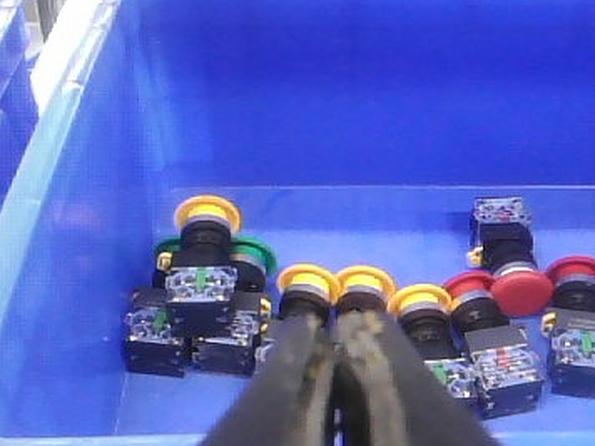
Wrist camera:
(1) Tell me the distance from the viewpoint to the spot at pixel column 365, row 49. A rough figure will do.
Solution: approximately 500 mm
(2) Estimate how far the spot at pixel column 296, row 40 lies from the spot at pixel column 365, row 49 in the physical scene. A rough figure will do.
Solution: approximately 43 mm
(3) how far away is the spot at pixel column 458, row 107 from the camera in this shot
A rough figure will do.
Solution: approximately 529 mm
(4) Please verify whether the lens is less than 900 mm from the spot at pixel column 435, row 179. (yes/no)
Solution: yes
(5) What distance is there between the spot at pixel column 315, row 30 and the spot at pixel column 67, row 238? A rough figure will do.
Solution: approximately 208 mm
